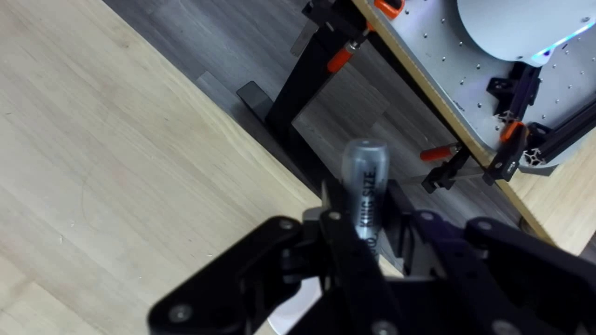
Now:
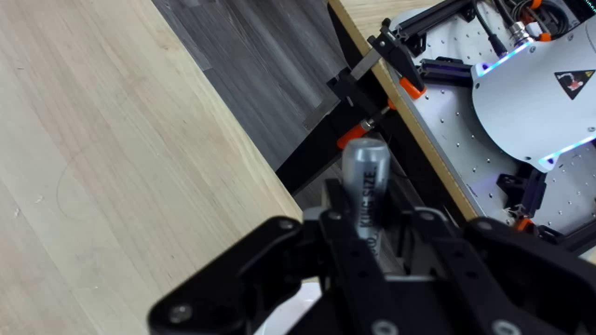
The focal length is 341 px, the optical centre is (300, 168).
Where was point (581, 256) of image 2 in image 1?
[574, 144]
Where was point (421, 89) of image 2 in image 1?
[398, 7]
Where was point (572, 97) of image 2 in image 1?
out of view
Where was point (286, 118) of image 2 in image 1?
[282, 21]
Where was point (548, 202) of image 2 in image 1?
[544, 94]
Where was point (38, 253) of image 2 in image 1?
[89, 263]
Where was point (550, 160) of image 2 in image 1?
[546, 53]
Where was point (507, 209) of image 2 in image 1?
[497, 115]
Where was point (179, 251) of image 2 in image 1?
[194, 234]
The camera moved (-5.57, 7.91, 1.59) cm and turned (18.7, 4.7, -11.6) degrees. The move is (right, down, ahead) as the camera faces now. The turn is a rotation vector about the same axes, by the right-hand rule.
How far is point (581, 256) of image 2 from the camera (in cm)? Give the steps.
Same point in image 1: (574, 144)
Lens distortion: small
With the camera's turn undone = (574, 144) rotated by (-18.7, -4.7, 11.6) degrees = (532, 308)
Shift in y = 308 - 256 = 52 px
Pixels from centre = 308 - 168 = 140 px
Depth = (focal length · move down - pixels from centre · move ahead) / shift = (341 · 7.91 - 140 · 1.59) / 52 = (2697.31 - 222.6) / 52 = 2474.71 / 52 = 47.6 cm
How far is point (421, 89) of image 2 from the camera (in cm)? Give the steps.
Same point in image 1: (398, 7)
Lens distortion: small
With the camera's turn undone = (398, 7) rotated by (-18.7, -4.7, 11.6) degrees = (378, 147)
Shift in y = 147 - 89 = 58 px
Pixels from centre = 147 - 168 = -21 px
Depth = (focal length · move down - pixels from centre · move ahead) / shift = (341 · 7.91 - (-21) · 1.59) / 58 = (2697.31 - (-33.39)) / 58 = 2730.7 / 58 = 47.1 cm
